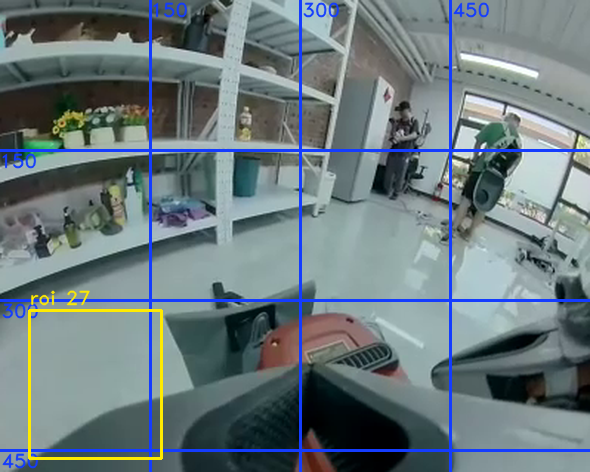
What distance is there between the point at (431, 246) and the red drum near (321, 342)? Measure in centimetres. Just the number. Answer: 190
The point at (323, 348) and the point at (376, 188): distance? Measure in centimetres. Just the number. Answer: 389
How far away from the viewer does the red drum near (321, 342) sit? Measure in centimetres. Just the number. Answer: 25
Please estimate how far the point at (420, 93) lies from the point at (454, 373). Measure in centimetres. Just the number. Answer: 551
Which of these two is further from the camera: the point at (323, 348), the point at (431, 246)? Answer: point at (431, 246)
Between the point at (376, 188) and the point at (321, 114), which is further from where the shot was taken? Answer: point at (376, 188)
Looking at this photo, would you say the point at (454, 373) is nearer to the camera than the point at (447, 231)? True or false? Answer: True
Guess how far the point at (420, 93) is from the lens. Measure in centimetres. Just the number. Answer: 394
